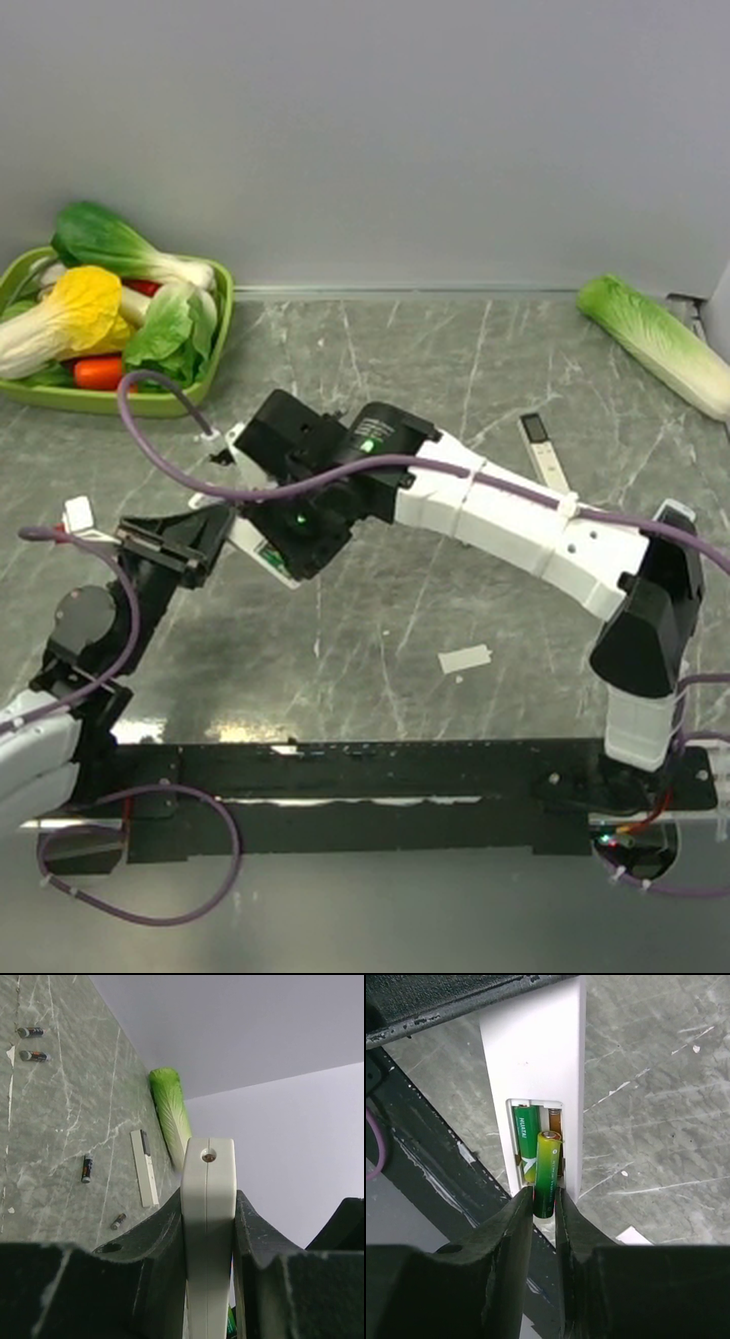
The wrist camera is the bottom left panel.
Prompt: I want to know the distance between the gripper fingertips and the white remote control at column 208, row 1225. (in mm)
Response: About 38 millimeters

